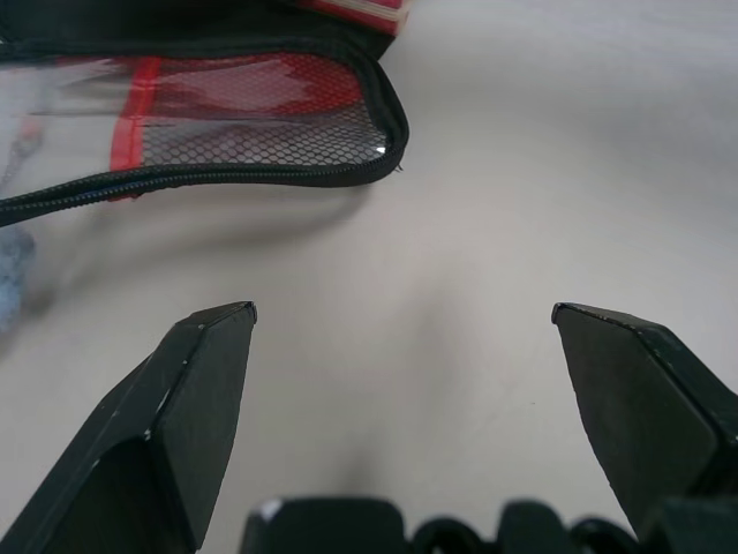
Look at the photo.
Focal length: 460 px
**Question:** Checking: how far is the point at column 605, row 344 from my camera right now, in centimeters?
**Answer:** ~8 centimetres.

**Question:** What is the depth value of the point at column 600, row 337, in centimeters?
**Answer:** ~8 centimetres.

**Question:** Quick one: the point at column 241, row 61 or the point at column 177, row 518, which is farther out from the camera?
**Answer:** The point at column 241, row 61.

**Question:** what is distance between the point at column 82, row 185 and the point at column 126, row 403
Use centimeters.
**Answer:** ~11 centimetres.

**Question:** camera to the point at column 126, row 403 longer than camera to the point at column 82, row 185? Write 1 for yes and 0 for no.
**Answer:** 0

